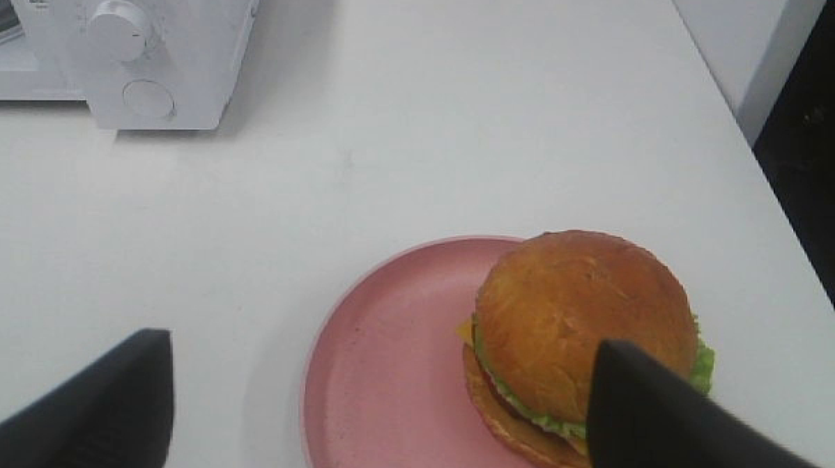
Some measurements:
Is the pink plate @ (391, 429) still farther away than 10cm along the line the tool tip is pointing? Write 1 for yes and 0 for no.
1
